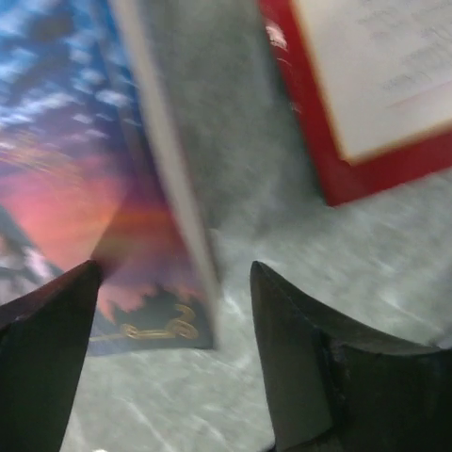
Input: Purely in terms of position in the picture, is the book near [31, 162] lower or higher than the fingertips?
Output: The book near [31, 162] is higher in the picture.
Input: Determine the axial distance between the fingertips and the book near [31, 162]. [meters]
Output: Roughly 0.024 m ahead of the tips.
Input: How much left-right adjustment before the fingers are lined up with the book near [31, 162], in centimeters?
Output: 5.3 cm left, more or less.
